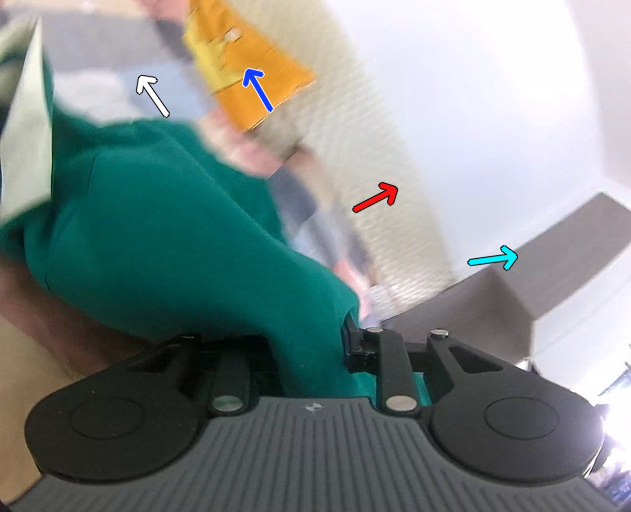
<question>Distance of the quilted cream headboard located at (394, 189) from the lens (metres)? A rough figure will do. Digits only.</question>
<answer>1.26</answer>
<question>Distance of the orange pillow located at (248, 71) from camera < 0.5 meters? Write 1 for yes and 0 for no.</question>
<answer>0</answer>
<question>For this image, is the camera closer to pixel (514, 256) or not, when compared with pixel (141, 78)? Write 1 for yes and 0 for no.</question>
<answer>0</answer>
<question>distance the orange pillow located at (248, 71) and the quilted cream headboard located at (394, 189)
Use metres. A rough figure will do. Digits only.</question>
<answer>0.77</answer>
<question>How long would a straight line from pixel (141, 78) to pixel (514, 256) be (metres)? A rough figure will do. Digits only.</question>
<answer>1.85</answer>
